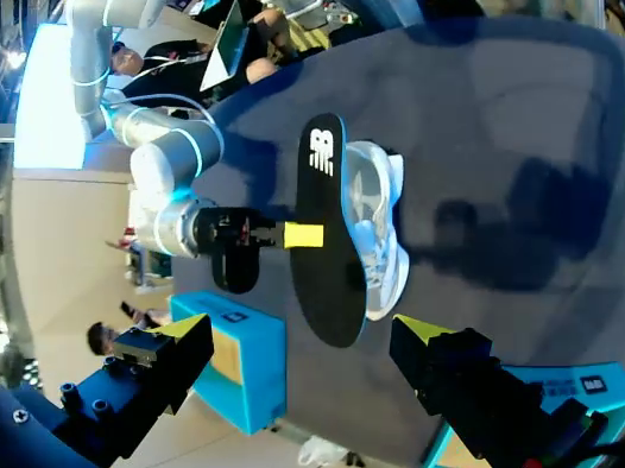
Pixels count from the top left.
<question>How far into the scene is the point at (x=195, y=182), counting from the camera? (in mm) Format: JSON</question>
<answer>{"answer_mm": 819}</answer>
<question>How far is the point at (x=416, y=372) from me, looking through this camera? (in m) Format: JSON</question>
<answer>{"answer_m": 0.078}</answer>
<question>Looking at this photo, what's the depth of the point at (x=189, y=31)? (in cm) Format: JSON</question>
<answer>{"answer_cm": 162.8}</answer>
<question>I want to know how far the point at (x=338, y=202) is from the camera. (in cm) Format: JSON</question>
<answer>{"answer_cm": 25.2}</answer>
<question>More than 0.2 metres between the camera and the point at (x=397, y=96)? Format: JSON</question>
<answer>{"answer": true}</answer>
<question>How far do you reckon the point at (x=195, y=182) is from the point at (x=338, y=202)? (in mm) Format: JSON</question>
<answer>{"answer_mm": 736}</answer>
